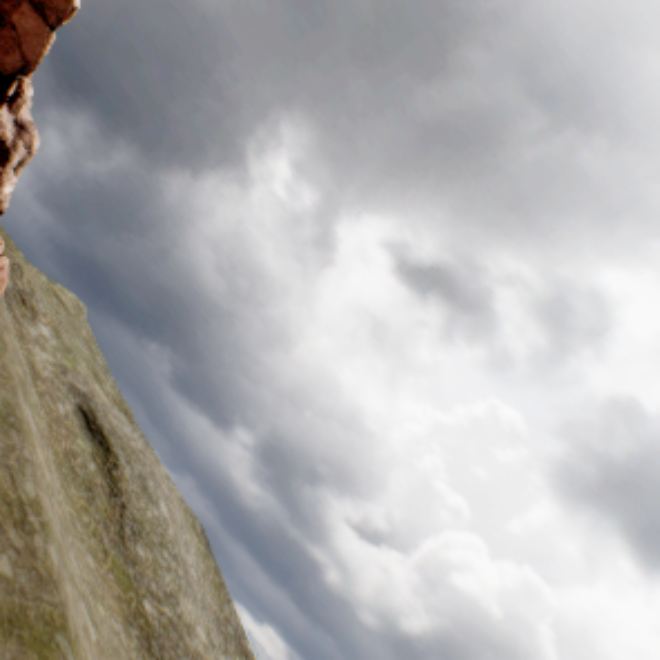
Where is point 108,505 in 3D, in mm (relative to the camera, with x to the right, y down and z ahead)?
(-12250, 9246, 38525)

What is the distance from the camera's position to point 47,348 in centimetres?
4644

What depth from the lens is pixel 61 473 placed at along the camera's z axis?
35132 mm

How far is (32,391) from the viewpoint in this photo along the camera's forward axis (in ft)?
84.3

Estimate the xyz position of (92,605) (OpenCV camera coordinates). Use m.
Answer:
(-8.77, 9.78, 26.09)

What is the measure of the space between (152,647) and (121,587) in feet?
9.93

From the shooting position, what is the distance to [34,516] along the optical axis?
61.6 feet

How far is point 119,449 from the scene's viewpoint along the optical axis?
45.1 metres

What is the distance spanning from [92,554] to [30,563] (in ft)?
55.0

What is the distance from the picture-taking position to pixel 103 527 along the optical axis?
36.5 m

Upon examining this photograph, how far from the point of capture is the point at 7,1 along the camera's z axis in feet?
70.0

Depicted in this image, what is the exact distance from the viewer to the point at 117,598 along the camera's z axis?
33.3 m

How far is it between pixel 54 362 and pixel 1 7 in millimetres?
29205

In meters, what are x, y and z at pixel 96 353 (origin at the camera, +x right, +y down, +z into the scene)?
(-25.10, 2.22, 73.71)

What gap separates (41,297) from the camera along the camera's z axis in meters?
53.0

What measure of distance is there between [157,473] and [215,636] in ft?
38.9
